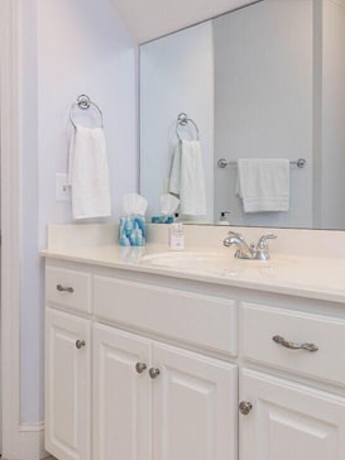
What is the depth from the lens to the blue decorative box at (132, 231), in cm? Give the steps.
Edge pixels: (132, 215), (132, 246)
True span parallel to the image plane ≈ 14.0 cm
Span in pixels = 246 - 215 = 31 px
Focal length ≈ 510 px
Depth = focal length * true span / span in pixels = 510 * 14.0 / 31 = 230.3 cm
